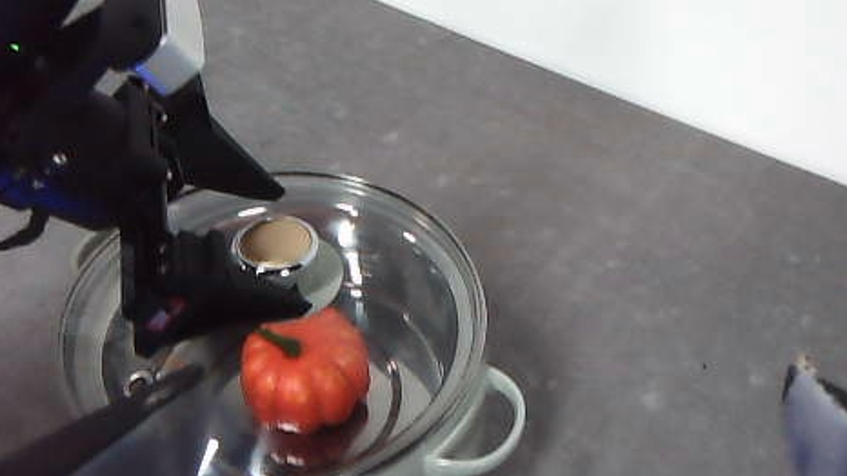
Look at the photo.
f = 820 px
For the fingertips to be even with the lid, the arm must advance 39 cm.
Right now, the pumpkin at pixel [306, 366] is 38 cm from the gripper tips.
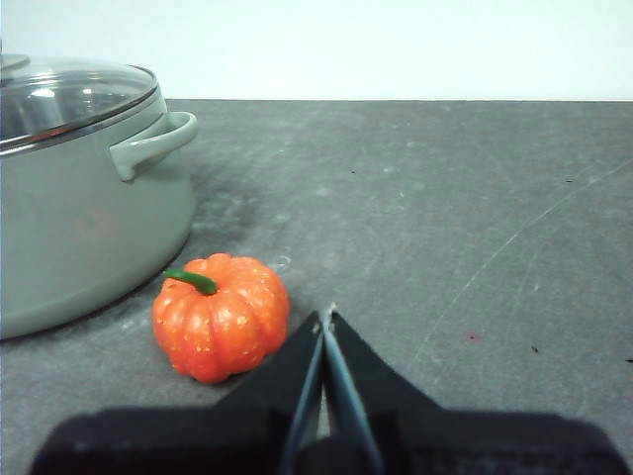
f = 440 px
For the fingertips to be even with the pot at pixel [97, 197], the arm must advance 16 cm.
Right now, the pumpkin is 13 cm from the gripper tips.
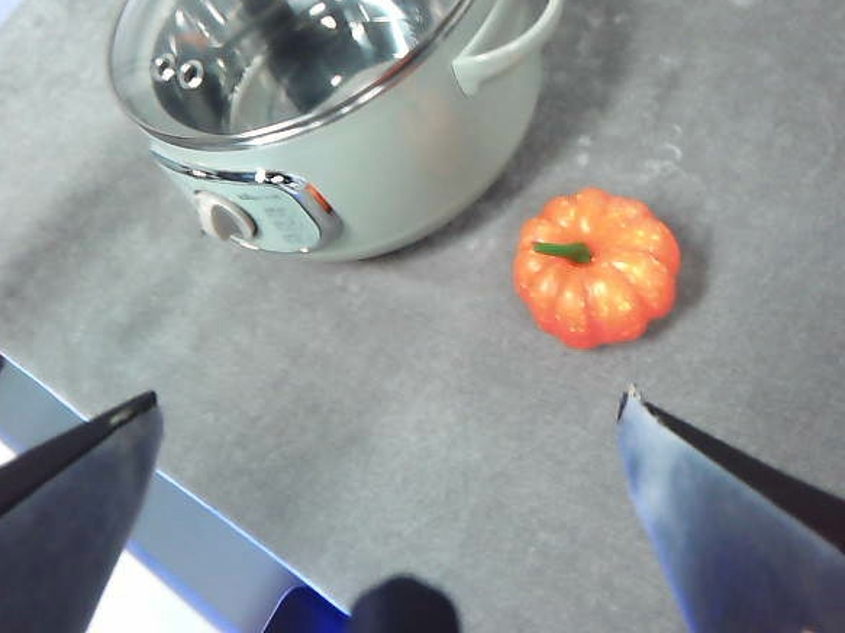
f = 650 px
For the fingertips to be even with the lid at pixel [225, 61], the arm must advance 38 cm.
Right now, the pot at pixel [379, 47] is 40 cm from the gripper tips.
